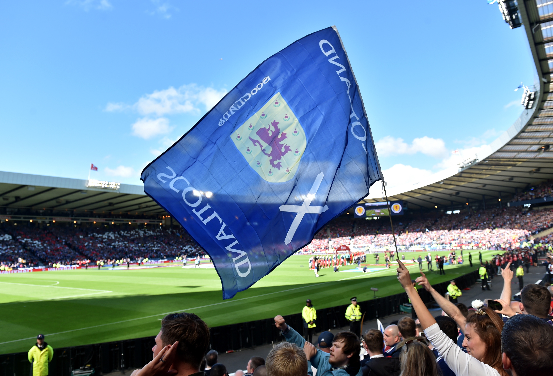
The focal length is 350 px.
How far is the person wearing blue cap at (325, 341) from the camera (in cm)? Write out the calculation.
Edge pixels: (328, 331), (322, 351)
Physical size ≈ 28.7 cm
Apparent size = √((328 − 322)² + (351 − 331)²) = 21 px
Distance from the camera = focal length × physical size / apparent size = 350 × 28.7 / 21 = 478.3 cm
